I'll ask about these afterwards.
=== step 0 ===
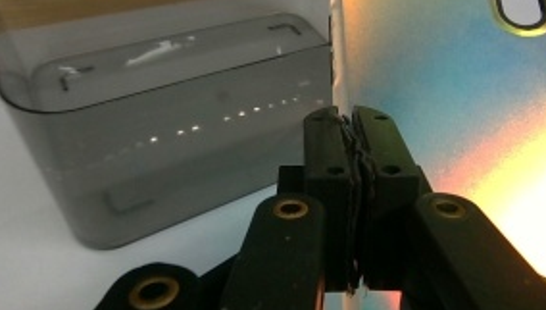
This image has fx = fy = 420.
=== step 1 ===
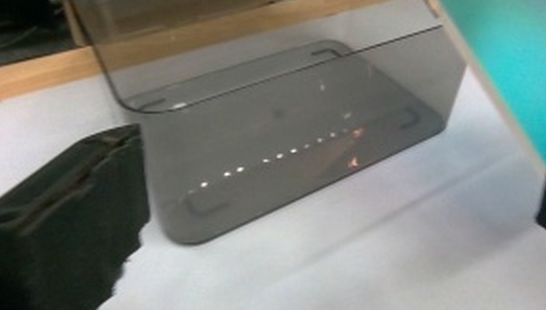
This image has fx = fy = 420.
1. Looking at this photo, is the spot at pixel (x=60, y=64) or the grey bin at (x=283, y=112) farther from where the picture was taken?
spot at pixel (x=60, y=64)
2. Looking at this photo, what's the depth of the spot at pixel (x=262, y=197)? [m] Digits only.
0.248
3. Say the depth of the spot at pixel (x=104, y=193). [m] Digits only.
0.076
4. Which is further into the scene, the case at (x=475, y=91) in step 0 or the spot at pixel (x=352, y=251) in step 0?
case at (x=475, y=91) in step 0
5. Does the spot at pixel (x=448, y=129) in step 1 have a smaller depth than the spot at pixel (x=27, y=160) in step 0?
no
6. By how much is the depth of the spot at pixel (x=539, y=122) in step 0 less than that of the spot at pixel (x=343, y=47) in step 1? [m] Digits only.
0.304
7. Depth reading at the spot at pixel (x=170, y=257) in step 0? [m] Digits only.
0.220
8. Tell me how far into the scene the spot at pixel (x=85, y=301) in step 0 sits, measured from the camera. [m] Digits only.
0.204
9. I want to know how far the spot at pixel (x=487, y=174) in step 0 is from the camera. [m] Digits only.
0.102
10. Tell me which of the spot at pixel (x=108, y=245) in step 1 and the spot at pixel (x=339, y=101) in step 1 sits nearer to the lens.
spot at pixel (x=108, y=245) in step 1
